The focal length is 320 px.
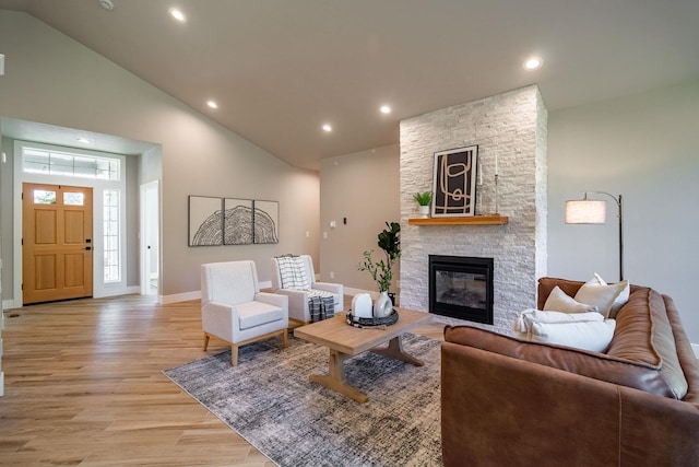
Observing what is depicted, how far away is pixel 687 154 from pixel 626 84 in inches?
36.6

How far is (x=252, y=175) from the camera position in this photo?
657cm

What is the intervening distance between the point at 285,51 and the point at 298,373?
3.50 meters

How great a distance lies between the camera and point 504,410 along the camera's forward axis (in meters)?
1.23

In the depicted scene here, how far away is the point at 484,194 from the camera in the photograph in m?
3.97

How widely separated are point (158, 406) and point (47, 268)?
4.73 meters

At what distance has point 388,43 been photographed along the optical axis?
10.9ft

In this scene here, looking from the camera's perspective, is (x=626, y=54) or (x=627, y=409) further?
(x=626, y=54)

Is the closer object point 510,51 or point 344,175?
point 510,51

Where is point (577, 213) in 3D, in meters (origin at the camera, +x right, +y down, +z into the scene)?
(2.10, -0.18, 2.99)

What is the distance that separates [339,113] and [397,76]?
4.17 feet

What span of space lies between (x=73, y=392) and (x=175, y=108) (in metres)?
4.54

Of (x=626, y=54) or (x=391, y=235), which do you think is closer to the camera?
(x=626, y=54)

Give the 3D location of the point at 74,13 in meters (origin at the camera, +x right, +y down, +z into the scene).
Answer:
(-3.43, -2.74, 4.04)

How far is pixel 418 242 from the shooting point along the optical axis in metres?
4.55

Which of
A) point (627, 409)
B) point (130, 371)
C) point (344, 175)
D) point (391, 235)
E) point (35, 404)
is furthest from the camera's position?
point (344, 175)

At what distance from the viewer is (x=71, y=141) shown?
511 centimetres

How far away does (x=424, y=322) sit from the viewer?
292cm

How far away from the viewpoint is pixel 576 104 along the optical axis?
3814 mm

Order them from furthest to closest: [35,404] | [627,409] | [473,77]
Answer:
[473,77], [35,404], [627,409]

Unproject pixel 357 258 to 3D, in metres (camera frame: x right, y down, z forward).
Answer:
(0.15, 0.47, 6.05)

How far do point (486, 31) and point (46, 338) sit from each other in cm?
564

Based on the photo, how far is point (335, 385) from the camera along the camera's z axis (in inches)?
98.6
